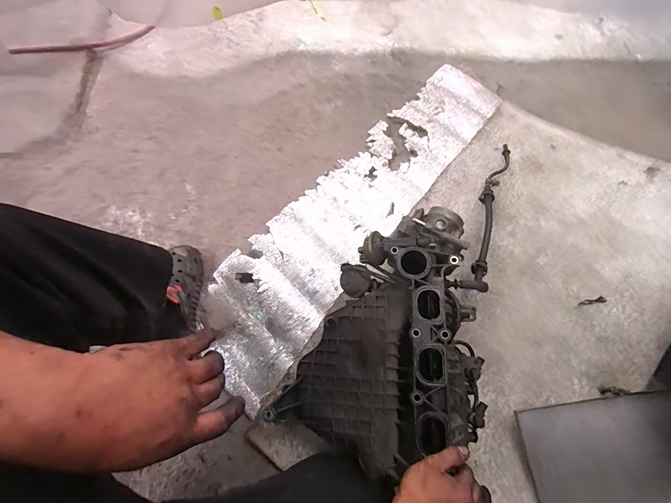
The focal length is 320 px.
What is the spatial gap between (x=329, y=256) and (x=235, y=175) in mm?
330

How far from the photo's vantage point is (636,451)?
0.565 meters

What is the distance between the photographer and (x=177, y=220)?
0.791m

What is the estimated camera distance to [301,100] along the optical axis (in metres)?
0.908

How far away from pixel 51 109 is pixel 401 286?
1.119 metres

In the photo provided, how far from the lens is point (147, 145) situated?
84.9 cm

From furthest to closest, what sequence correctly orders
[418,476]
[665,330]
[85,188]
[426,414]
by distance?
[85,188] → [665,330] → [426,414] → [418,476]

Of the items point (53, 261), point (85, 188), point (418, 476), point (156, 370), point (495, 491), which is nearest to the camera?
point (156, 370)

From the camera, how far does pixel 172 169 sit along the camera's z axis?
0.826 meters

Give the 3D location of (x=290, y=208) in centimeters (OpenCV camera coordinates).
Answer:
(-11.1, -10.5, 77.6)

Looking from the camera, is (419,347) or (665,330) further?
(665,330)

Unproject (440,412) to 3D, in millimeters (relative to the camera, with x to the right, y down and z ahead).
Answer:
(154, 234, 463)

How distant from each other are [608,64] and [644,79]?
0.104 metres

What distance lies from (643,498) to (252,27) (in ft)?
4.710

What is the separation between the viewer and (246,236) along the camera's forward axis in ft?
2.533

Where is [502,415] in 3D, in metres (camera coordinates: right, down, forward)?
(0.319, 0.313, 0.605)

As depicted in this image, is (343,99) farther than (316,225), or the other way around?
(343,99)

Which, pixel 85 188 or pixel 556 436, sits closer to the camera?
pixel 556 436

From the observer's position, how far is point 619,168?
0.729m

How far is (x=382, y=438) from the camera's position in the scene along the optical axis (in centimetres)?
50.1

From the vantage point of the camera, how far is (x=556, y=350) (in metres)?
0.654

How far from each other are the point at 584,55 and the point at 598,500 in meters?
1.121

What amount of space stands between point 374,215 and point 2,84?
3.792 feet
